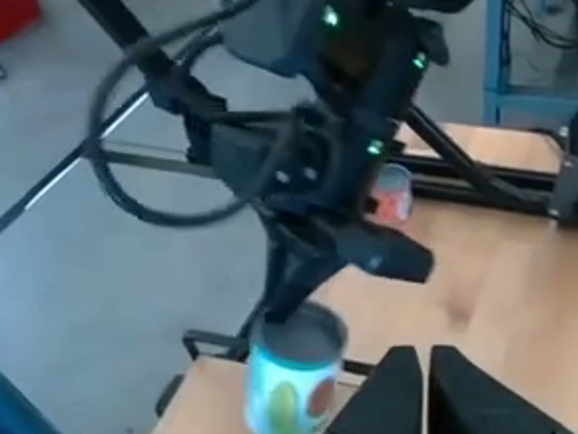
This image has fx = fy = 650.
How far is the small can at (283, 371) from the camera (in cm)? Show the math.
Real size ≈ 6.4 cm
Opposite edges: (247, 366), (336, 380)
Size in pixels = √((336 - 247)² + (380 - 366)²) = 90 px
Depth = focal length · real size / size in pixels = 650 · 6.4 / 90 = 46.2 cm
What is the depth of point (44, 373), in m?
1.828
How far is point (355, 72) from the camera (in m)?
0.364
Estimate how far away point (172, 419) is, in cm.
54.7
